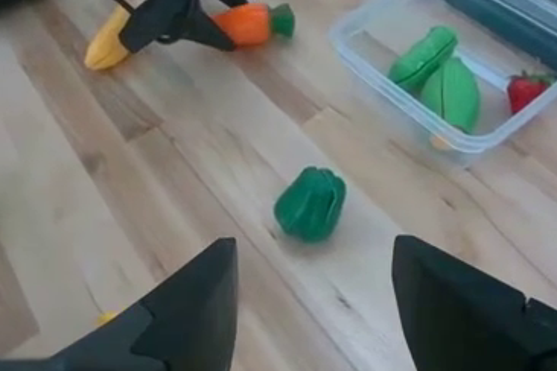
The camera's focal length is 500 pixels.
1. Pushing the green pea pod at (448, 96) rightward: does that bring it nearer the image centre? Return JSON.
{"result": "no"}
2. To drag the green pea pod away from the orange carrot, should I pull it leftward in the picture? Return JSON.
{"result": "no"}
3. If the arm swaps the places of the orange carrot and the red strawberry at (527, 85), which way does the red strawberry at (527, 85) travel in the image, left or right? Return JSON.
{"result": "left"}
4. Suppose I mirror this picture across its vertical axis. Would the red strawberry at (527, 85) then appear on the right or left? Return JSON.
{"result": "left"}
